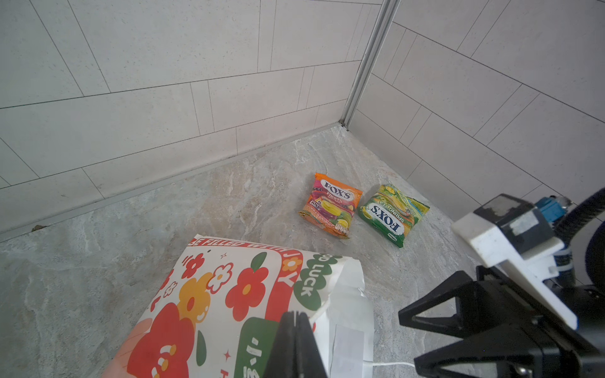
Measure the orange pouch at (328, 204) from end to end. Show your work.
Physical size: about 11.9 cm
Opposite edges: (309, 196), (353, 215)
Size in the image = sqrt((353 - 309)^2 + (215 - 196)^2) = 48 px
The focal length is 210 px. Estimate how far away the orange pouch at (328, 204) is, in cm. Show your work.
Distance from the camera = focal length * physical size / size in the image = 210 * 11.9 / 48 = 52.1 cm
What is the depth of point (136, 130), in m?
0.43
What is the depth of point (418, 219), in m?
0.57
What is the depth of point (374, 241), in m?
0.52
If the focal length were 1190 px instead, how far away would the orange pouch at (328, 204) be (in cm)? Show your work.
Distance from the camera = focal length * physical size / size in the image = 1190 * 11.9 / 48 = 295.0 cm
